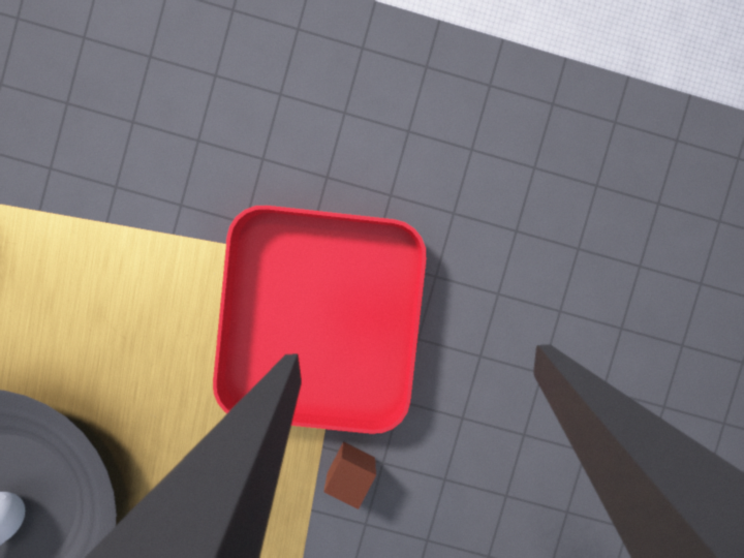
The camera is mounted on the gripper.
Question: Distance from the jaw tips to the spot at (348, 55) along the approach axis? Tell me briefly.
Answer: 21.3 centimeters along the approach axis.

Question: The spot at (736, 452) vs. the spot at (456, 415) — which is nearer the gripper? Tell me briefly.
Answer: Pretty sure it's the spot at (456, 415).

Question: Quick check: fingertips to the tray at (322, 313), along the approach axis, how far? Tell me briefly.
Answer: Roughly 14.8 centimeters ahead of the tips.

